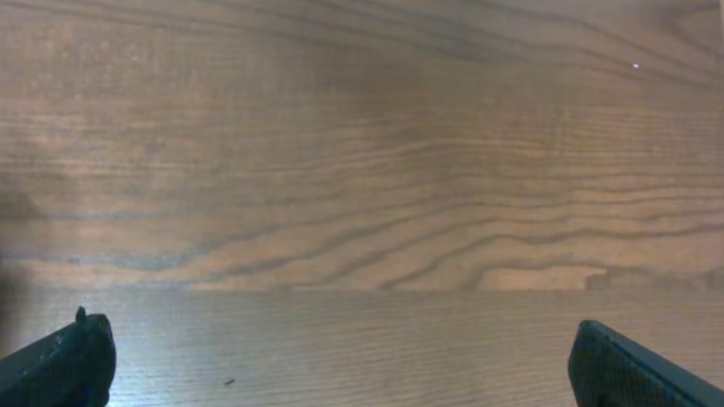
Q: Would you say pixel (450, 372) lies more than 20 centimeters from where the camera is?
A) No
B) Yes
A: B
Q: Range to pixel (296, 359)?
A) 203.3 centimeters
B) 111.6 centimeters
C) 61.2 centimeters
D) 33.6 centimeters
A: D
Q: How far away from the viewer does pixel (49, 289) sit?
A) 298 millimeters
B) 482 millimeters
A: A
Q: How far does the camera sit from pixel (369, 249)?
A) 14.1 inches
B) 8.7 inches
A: A
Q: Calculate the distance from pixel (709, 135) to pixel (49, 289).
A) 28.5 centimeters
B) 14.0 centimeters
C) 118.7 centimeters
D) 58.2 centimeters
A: D
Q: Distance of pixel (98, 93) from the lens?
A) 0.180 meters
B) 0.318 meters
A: B
